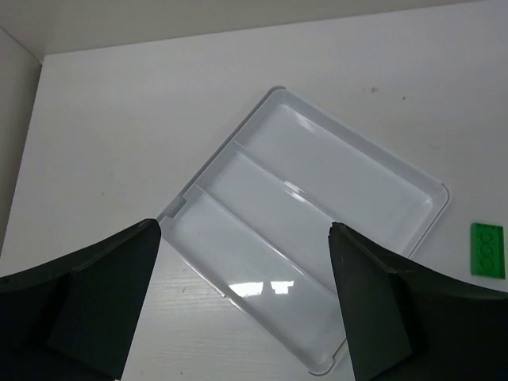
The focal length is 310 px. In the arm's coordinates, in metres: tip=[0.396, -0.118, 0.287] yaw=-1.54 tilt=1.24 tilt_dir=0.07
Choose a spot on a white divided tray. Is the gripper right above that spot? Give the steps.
White divided tray: pixel (249, 222)
Going straight down, the gripper lands at: (271, 278)
Gap right in the picture ≈ -0.028 m
Gap up in the picture ≈ 0.073 m
Picture right, in the arm's axes = (cos(yaw), sin(yaw)) = (cos(-1.54), sin(-1.54)) = (0.031, -1.000)
Picture up, in the arm's axes = (-sin(yaw), cos(yaw)) = (1.000, 0.031)
Move = gap right · picture right + gap up · picture up = -0.028 · (0.031, -1.000) + 0.073 · (1.000, 0.031) = (0.072, 0.030) m
New position = tip + move = (0.396, -0.118) + (0.072, 0.030) = (0.468, -0.088) m
Length of the move = √(0.072² + 0.030²) = 0.078 m
Lined up (within 0.02 m)? 0.078 ≥ 0.02, so no
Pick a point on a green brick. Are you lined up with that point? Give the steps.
Green brick: pixel (487, 244)
Going straight down, the gripper lands at: (271, 278)
Gap right in the picture ≈ 0.267 m
Gap up in the picture ≈ 0.040 m
Picture right, in the arm's axes = (cos(yaw), sin(yaw)) = (cos(-1.54), sin(-1.54)) = (0.031, -1.000)
Picture up, in the arm's axes = (-sin(yaw), cos(yaw)) = (1.000, 0.031)
Move = gap right · picture right + gap up · picture up = 0.267 · (0.031, -1.000) + 0.040 · (1.000, 0.031) = (0.048, -0.266) m
New position = tip + move = (0.396, -0.118) + (0.048, -0.266) = (0.444, -0.384) m
Length of the move = √(0.048² + (-0.266)²) = 0.270 m
Lined up (within 0.02 m)? 0.270 ≥ 0.02, so no
